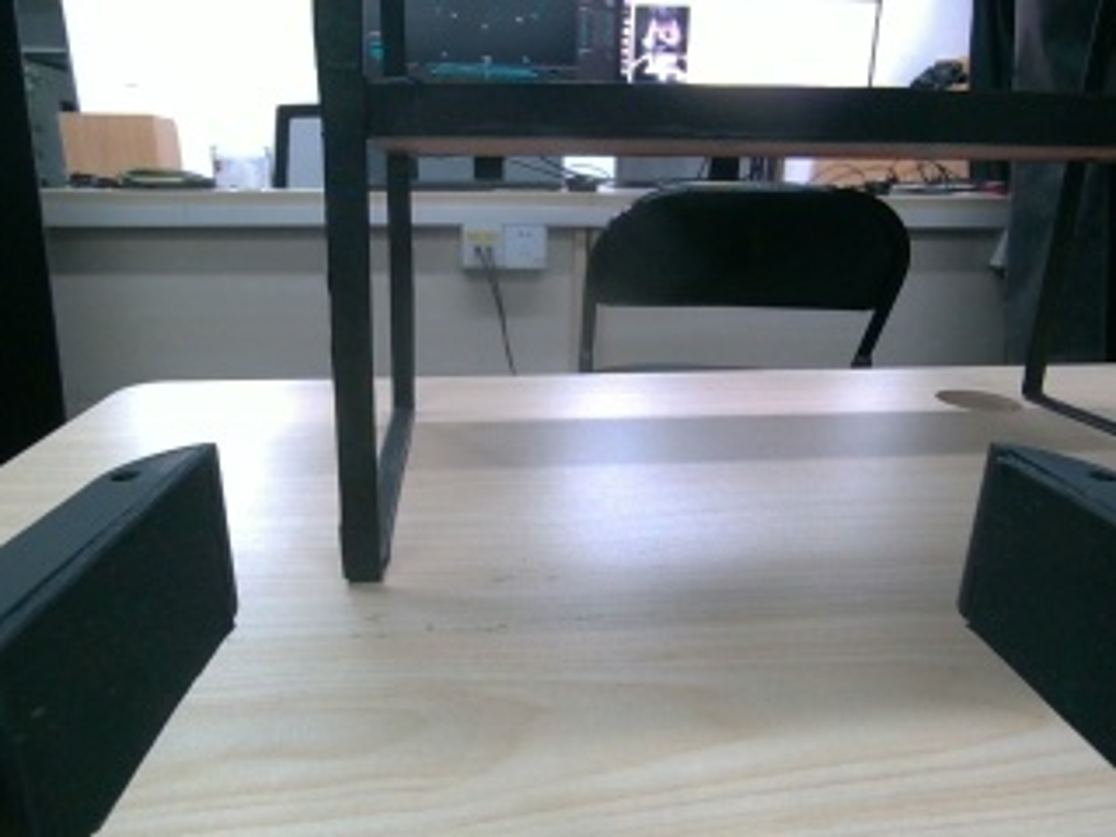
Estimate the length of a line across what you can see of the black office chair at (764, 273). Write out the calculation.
Physical size ≈ 43.3 cm
Endpoints: (588, 278), (906, 270)
Apparent size = √((906 − 588)² + (278 − 270)²) = 318 px
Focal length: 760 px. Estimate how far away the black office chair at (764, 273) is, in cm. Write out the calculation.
Depth = focal length × physical size ÷ apparent size = 760 × 43.3 ÷ 318 = 103.5 cm
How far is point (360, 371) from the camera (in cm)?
21.0
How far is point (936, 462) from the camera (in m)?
0.369
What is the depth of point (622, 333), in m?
1.525
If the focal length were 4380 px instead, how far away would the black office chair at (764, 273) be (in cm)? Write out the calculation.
Depth = focal length × physical size ÷ apparent size = 4380 × 43.3 ÷ 318 = 596.4 cm
